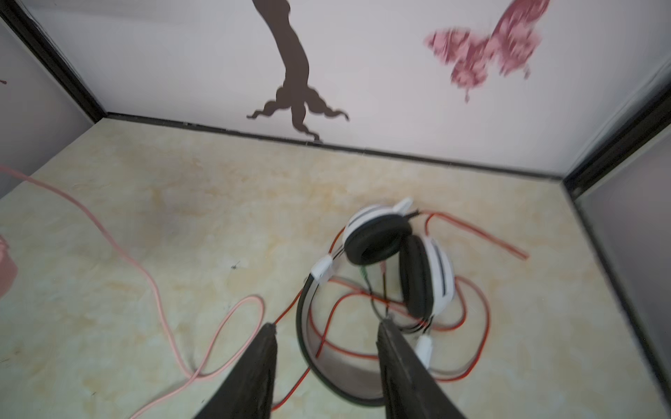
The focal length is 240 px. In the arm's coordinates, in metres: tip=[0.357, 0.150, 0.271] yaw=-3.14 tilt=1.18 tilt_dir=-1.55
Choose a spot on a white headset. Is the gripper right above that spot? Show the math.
White headset: pixel (441, 276)
Where the gripper would land: (331, 384)
Error right in the image ~ 0.131 m
Error up in the image ~ 0.090 m
Image right, in the arm's axes = (cos(yaw), sin(yaw)) = (cos(-3.14), sin(-3.14)) = (-1.000, -0.002)
Image up, in the arm's axes = (-sin(yaw), cos(yaw)) = (0.002, -1.000)
Move = error right * image right + error up * image up = 0.131 * (-1.000, -0.002) + 0.090 * (0.002, -1.000) = (-0.131, -0.090) m
New position = tip + move = (0.357, 0.150) + (-0.131, -0.090) = (0.226, 0.060) m
Length of the move = sqrt((-0.131)**2 + (-0.090)**2) = 0.159 m
Lined up (within 0.02 m)? 0.159 >= 0.02, so no
